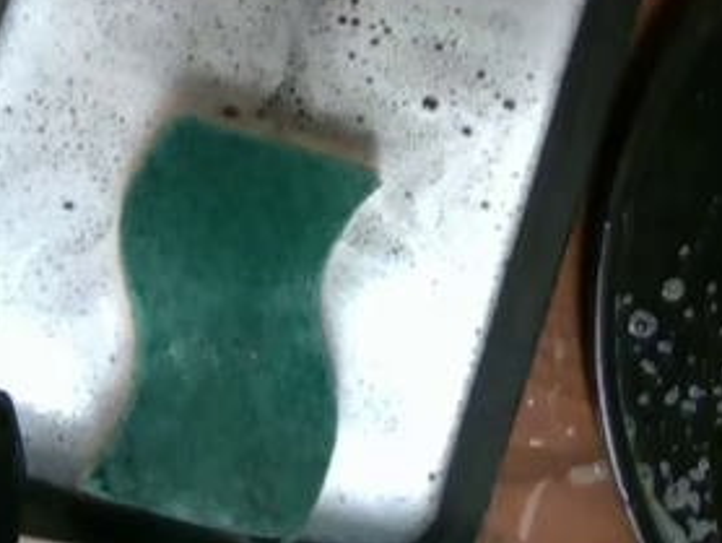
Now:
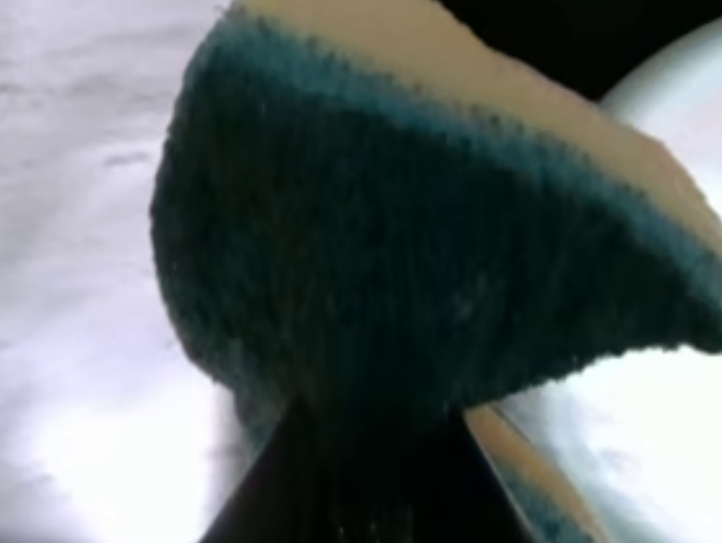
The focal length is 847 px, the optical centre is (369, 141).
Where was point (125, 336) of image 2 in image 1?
[415, 281]
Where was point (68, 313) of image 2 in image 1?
[371, 254]
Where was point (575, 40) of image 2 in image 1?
out of view
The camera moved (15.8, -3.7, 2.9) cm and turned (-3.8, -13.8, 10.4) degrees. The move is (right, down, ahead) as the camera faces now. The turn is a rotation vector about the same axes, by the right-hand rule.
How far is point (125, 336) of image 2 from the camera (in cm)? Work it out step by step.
Same point in image 1: (415, 281)
Lens distortion: small
Corrected for the turn = (415, 281) rotated by (3.8, 13.8, -10.4) degrees = (645, 199)
Parallax in x = 645 - 125 = 520 px
Pixels from centre = 645 - 369 = 276 px
Depth = (focal length * move right - pixels from centre * move ahead) / parallax = (847 * 15.8 - 276 * 2.9) / 520 = (13382.6 - 800.4) / 520 = 12582.2 / 520 = 24.2 cm
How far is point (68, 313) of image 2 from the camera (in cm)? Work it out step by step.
Same point in image 1: (371, 254)
Lens distortion: small
Corrected for the turn = (371, 254) rotated by (3.8, 13.8, -10.4) degrees = (593, 179)
Parallax in x = 593 - 68 = 525 px
Pixels from centre = 593 - 369 = 224 px
Depth = (focal length * move right - pixels from centre * move ahead) / parallax = (847 * 15.8 - 224 * 2.9) / 525 = (13382.6 - 649.6) / 525 = 12733 / 525 = 24.3 cm
